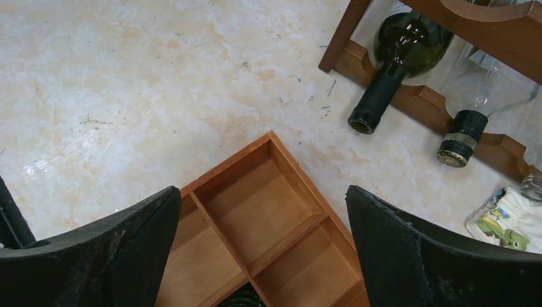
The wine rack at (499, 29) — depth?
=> It's 19.1 cm away.
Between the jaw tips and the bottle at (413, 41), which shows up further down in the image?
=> The jaw tips are further down in the image.
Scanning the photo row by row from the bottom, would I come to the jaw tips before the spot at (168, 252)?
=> No.
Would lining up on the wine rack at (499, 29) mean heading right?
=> yes
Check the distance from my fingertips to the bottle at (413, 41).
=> About 23.7 cm from the bottle at (413, 41).
